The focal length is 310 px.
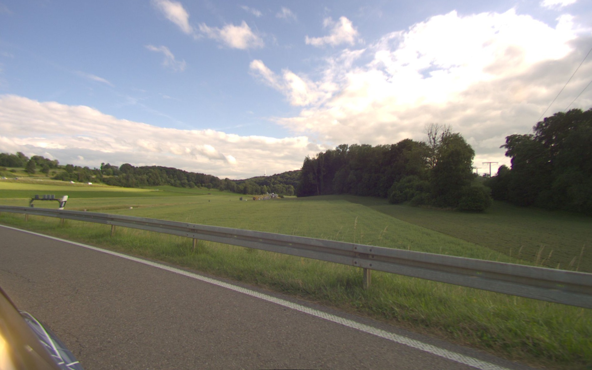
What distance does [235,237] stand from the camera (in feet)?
137

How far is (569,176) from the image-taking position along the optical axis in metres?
79.3

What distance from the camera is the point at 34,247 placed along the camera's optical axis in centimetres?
806

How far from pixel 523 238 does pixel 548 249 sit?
8307 mm

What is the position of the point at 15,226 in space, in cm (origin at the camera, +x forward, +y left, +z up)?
(1282, 1151, -171)

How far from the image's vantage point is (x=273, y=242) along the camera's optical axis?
38.1 meters

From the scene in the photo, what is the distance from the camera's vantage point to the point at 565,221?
237 feet

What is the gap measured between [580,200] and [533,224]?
29314 millimetres

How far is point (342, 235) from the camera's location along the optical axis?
45.3 metres

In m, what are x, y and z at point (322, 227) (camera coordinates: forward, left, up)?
(55.88, -5.59, -7.59)

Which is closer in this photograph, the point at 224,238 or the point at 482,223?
the point at 224,238

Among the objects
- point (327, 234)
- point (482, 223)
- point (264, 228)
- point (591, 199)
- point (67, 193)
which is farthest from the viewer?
point (591, 199)

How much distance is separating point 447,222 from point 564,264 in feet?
125

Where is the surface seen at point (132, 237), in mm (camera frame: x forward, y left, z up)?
(11481, 5946, -1944)

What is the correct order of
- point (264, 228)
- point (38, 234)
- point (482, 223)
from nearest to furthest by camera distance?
point (38, 234) < point (264, 228) < point (482, 223)

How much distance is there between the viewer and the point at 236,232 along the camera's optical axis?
47626 millimetres

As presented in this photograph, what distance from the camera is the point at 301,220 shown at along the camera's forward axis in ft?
223

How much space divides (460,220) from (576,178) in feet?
120

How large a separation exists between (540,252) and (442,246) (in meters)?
11.7

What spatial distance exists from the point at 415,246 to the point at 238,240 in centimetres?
2176

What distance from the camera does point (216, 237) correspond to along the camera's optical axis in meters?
43.0

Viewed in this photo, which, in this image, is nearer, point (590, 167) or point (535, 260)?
point (535, 260)

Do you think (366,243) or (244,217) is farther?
(244,217)
